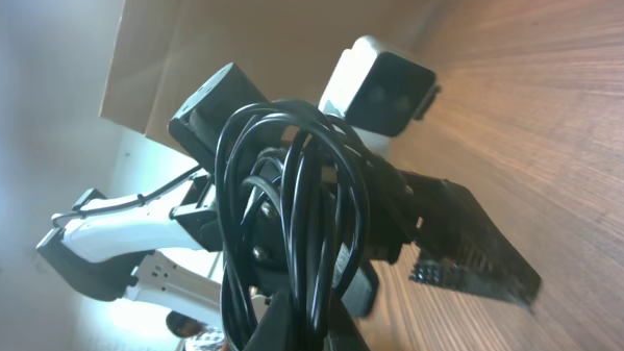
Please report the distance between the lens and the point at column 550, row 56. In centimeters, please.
39.5cm.
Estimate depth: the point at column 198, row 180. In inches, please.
The point at column 198, row 180 sits about 12.0in away.
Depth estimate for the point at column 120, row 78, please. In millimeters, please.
The point at column 120, row 78 sits about 936mm away.
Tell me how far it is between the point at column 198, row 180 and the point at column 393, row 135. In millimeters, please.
approx 190mm
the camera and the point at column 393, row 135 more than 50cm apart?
no
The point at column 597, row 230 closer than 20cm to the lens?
no
